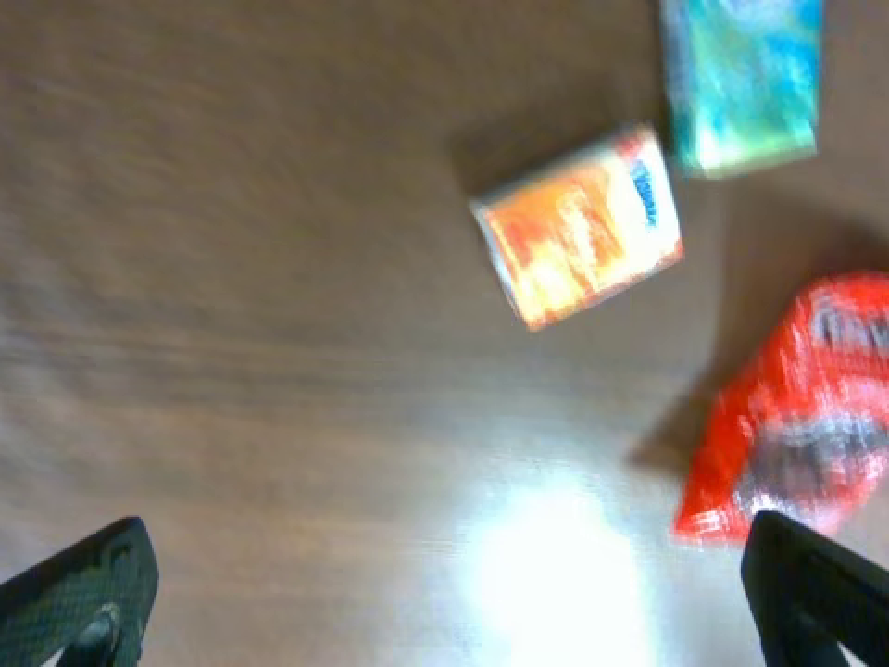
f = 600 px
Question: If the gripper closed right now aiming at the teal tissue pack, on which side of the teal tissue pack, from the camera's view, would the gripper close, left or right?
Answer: left

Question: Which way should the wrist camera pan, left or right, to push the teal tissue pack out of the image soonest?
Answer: left

